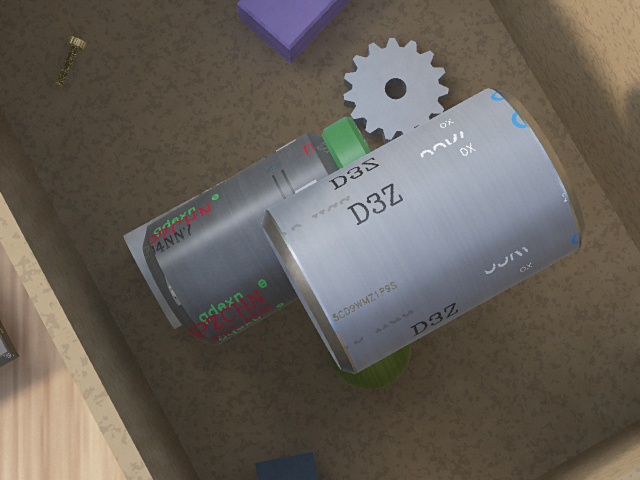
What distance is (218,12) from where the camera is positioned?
762mm

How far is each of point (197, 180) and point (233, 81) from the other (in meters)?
0.054

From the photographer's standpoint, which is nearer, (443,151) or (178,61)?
(443,151)

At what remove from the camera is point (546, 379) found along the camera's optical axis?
73.1cm

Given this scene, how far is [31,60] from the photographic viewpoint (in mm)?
758

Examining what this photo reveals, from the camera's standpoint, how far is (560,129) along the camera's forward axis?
2.467ft

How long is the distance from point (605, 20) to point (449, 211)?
12.0 cm

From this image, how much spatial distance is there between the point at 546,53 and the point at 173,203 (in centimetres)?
19.8

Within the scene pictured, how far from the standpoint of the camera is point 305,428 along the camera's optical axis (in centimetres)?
72.7

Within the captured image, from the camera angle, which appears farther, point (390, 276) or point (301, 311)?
point (301, 311)

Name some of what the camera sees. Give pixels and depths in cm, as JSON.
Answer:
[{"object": "gear", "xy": [401, 74], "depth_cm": 74.4}]

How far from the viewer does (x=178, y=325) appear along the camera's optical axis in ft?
2.320

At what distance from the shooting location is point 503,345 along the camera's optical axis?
0.734 m

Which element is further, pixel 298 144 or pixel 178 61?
pixel 178 61

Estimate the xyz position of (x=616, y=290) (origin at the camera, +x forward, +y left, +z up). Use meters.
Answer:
(0.738, -0.147, -0.025)

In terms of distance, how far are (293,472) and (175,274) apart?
5.01 inches

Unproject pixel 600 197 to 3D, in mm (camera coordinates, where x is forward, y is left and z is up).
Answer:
(746, -140, 21)

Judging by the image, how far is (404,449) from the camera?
2.380 feet
